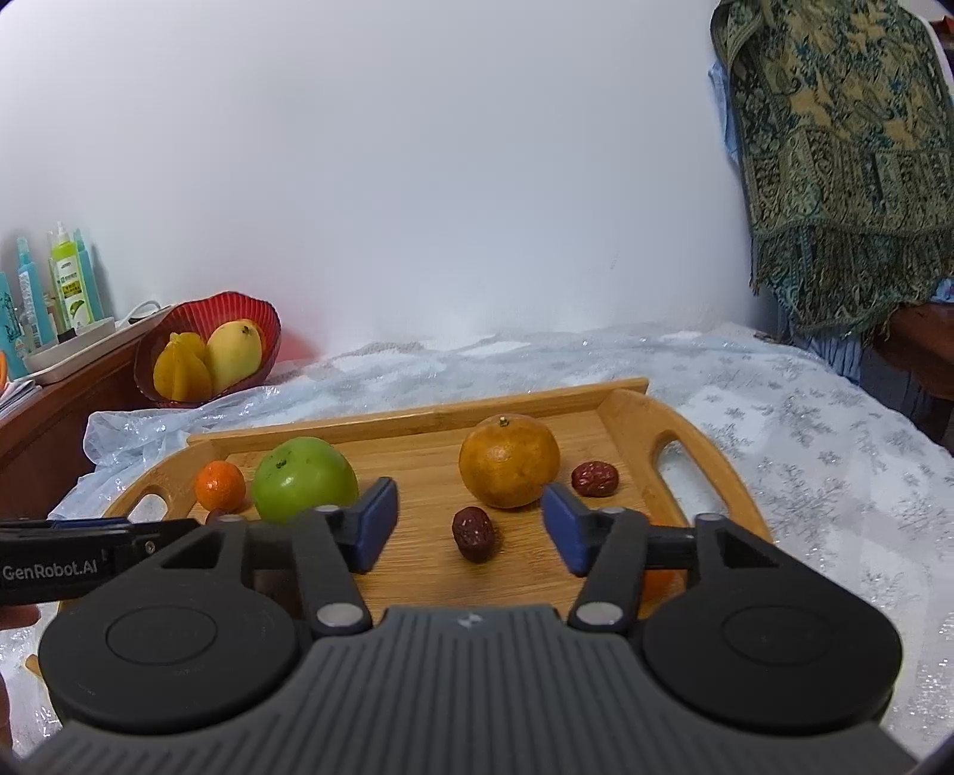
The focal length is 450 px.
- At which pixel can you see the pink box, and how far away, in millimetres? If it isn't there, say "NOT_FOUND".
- NOT_FOUND
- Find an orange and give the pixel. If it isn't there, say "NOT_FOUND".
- (659, 585)
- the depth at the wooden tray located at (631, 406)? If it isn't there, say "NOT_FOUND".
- Roughly 286 mm
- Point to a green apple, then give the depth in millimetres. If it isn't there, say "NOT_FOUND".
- (304, 479), 207 mm
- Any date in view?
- Yes
